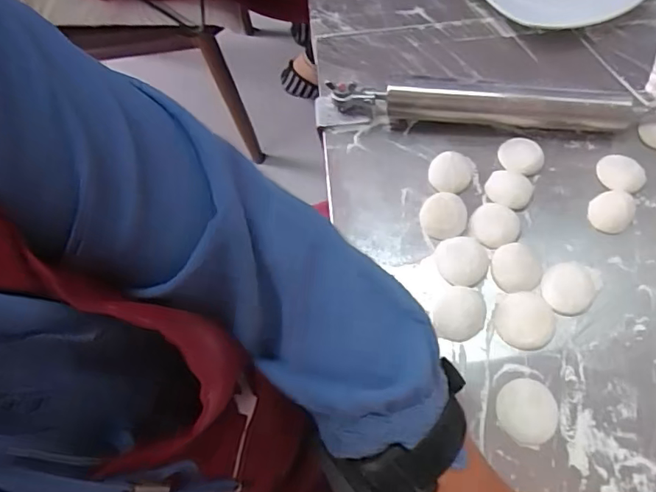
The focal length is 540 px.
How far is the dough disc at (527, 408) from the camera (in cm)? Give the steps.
Edges: (527, 378), (527, 446)
Actual size ≈ 4.7 cm
Size in pixels = 446 - 378 = 68 px
Depth = focal length × actual size / size in pixels = 540 × 4.7 / 68 = 37.3 cm
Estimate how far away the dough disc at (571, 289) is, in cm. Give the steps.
Edges: (540, 288), (596, 288)
Actual size ≈ 4.2 cm
Size in pixels = 596 - 540 = 56 px
Depth = focal length × actual size / size in pixels = 540 × 4.2 / 56 = 40.5 cm
